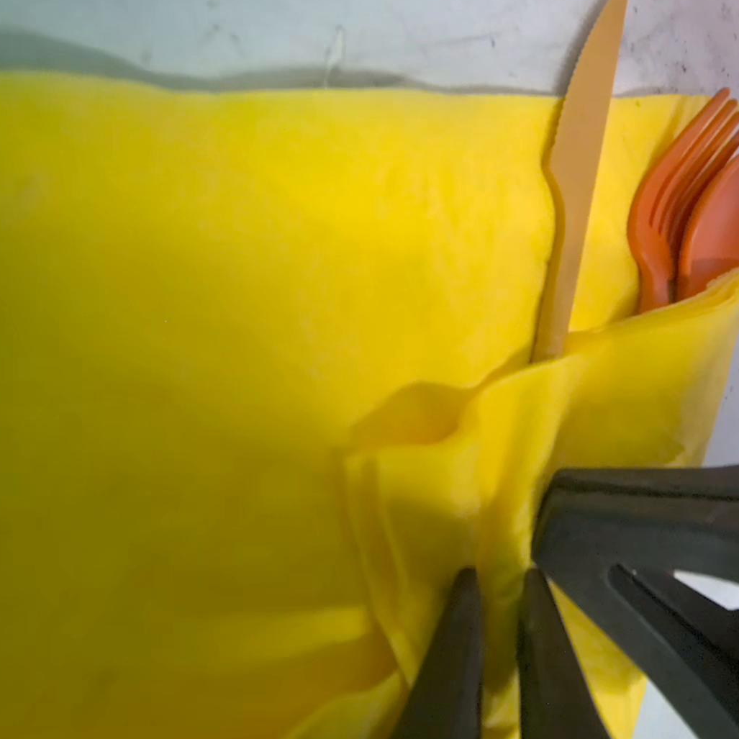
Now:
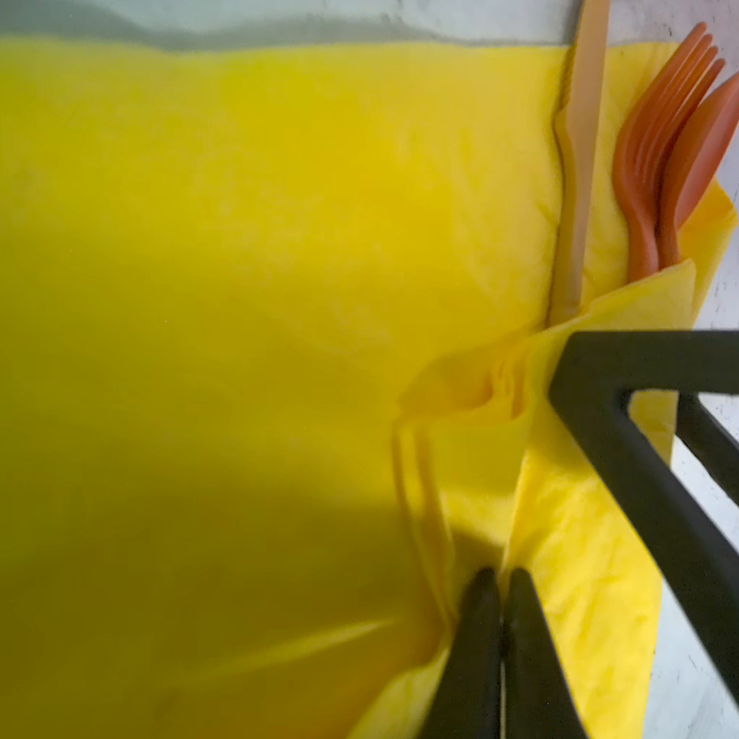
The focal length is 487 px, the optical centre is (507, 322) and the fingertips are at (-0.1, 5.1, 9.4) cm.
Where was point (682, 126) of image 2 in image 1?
[704, 188]
